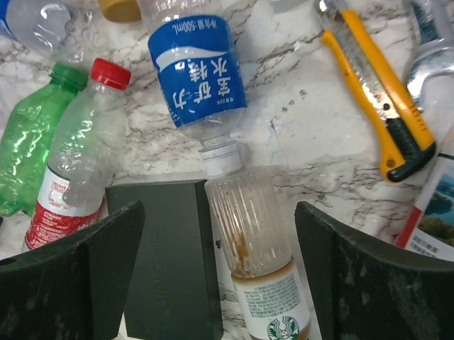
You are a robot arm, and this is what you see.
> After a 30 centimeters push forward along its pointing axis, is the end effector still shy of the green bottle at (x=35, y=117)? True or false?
False.
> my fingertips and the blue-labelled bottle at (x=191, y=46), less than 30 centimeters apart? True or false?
True.
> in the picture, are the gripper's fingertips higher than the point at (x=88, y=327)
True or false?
True.
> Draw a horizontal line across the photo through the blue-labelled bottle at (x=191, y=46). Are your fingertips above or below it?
Below.
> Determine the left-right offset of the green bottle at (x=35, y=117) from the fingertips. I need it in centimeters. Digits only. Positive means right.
-17.6
